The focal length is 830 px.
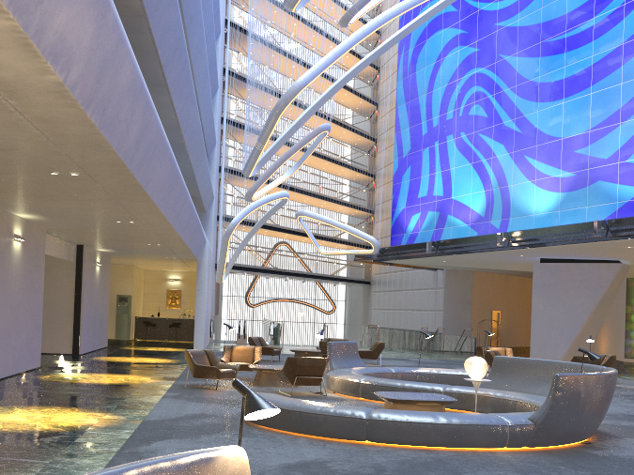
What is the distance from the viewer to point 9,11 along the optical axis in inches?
206

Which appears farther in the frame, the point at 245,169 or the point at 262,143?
the point at 245,169

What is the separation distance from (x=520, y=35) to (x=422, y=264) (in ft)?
39.8

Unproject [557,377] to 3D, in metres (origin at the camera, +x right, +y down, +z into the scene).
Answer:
(3.00, 1.76, 10.57)

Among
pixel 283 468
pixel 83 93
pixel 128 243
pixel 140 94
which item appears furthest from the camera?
pixel 128 243

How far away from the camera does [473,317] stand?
153ft

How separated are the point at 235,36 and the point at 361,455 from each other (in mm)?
39852

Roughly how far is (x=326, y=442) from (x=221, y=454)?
6793 mm

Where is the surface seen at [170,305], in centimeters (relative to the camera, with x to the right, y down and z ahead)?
(-750, 347, 4210)

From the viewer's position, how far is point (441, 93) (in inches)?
1508

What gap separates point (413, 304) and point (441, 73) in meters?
17.0

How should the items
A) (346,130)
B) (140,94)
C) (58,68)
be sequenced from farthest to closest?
(346,130) > (140,94) > (58,68)

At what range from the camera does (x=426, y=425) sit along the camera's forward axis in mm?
10179

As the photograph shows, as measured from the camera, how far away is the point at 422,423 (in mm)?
10190

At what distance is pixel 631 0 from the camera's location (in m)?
27.9

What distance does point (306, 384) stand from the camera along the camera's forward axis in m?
16.0

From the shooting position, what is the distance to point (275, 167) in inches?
1176

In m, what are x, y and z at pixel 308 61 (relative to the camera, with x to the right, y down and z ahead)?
(-0.58, -10.85, 52.64)

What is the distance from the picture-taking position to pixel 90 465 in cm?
814

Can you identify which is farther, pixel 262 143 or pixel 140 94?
pixel 262 143

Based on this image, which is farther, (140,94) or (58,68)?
(140,94)

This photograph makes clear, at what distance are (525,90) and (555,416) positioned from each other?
2390 centimetres

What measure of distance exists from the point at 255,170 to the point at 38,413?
1766 centimetres
